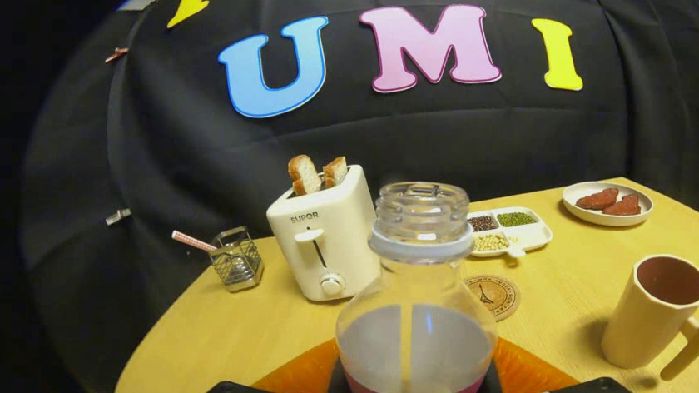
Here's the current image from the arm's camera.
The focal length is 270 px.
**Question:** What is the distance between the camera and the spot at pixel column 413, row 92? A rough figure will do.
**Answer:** The camera is 62 centimeters from the spot at pixel column 413, row 92.

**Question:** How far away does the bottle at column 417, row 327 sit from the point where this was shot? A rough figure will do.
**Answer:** I'd estimate 7 centimeters.

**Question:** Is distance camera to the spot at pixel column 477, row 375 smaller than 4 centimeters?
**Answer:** No

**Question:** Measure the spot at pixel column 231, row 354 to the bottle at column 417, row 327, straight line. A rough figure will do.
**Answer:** Estimated: 33 centimeters.

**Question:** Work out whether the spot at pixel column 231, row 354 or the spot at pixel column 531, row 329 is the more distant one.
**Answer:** The spot at pixel column 231, row 354.

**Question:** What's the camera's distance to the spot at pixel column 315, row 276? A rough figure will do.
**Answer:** The camera is 34 centimeters from the spot at pixel column 315, row 276.

